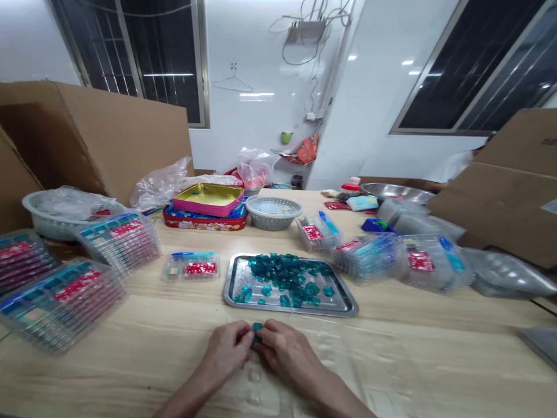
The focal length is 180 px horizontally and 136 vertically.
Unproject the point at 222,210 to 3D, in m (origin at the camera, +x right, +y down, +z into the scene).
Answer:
(-0.206, 0.009, 0.638)

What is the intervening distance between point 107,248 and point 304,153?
1.823m

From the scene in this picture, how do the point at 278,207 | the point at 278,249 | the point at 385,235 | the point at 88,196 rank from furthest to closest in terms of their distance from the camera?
1. the point at 278,207
2. the point at 278,249
3. the point at 385,235
4. the point at 88,196

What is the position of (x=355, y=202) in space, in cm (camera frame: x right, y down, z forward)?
(37.7, -4.8, 105.9)

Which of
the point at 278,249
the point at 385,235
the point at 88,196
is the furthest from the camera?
the point at 278,249

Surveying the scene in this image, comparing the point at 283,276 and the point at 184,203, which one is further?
the point at 184,203

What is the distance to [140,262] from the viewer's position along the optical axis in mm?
457

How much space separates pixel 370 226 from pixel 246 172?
0.629m

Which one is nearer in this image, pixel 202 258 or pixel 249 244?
pixel 202 258

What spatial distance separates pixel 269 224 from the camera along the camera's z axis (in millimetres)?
714

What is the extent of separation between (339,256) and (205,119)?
2.010m

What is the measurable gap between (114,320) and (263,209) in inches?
24.06

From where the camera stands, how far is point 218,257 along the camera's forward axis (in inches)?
20.00

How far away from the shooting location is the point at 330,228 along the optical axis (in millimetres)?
629

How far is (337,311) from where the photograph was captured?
0.457 metres

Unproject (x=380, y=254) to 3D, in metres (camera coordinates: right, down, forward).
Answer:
(0.254, 0.157, 0.552)

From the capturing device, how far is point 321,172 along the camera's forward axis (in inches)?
77.77

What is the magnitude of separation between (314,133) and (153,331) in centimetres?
200.8

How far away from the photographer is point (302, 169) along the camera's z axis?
7.417 feet

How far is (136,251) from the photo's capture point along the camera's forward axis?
41.8 centimetres

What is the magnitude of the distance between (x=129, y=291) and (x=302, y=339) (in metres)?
0.408

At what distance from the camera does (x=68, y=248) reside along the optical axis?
1.263 feet

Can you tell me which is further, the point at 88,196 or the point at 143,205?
the point at 143,205
